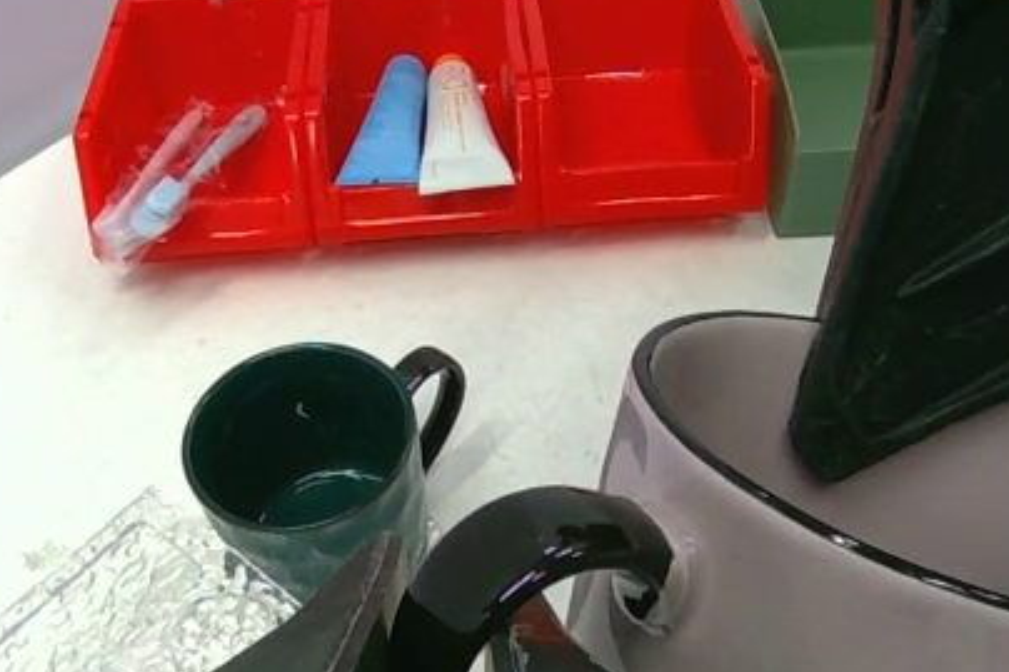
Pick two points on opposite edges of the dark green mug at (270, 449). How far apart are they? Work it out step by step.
Actual span ~ 9.4 cm
Edge pixels: (185, 427), (426, 491)
Apparent span = sqrt((426 - 185)**2 + (491 - 427)**2) = 249 px
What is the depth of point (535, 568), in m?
0.11
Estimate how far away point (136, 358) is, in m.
0.52
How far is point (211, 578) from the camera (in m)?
0.43
